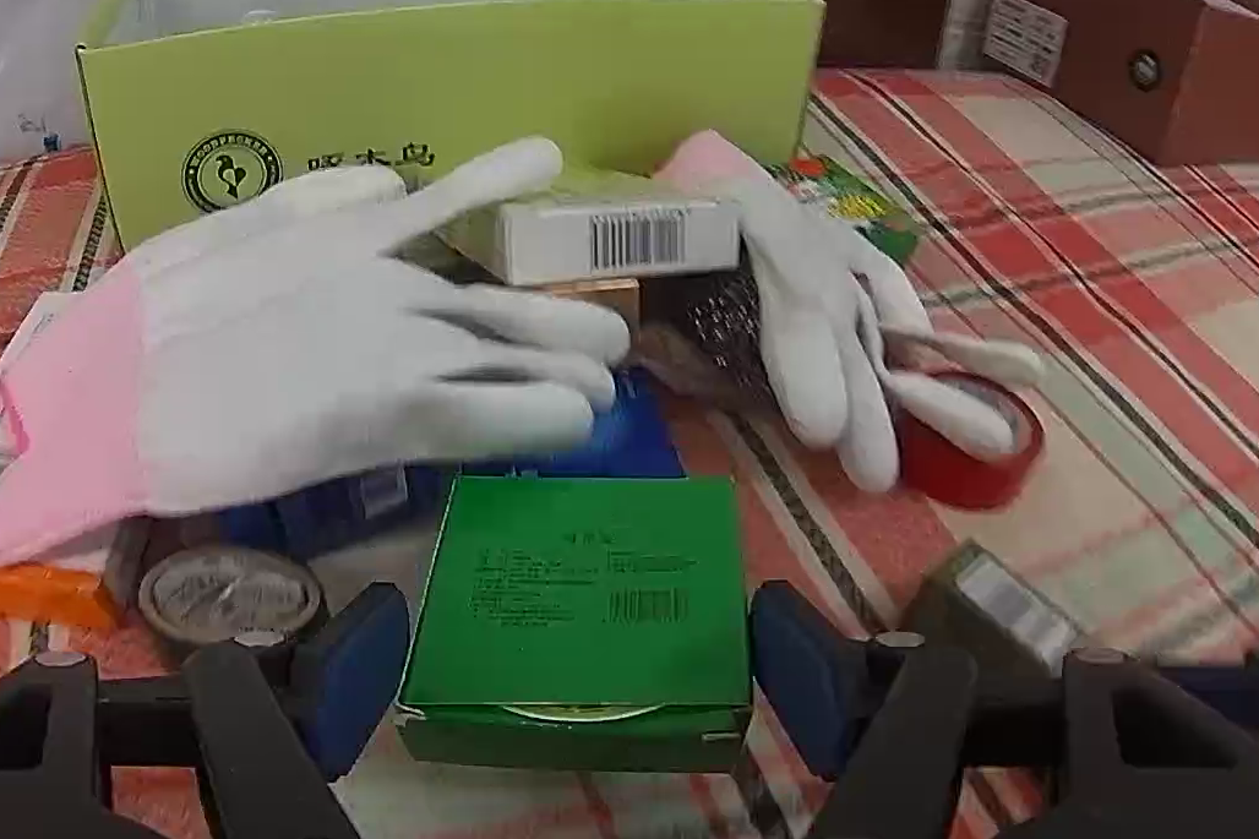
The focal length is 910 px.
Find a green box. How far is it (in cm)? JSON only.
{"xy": [567, 590], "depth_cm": 14.6}
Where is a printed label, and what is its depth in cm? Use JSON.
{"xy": [1023, 32], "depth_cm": 54.8}
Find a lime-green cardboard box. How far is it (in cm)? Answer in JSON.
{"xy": [248, 60], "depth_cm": 27.8}
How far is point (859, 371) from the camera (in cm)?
24.3
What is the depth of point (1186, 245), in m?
0.41
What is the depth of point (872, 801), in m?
0.07
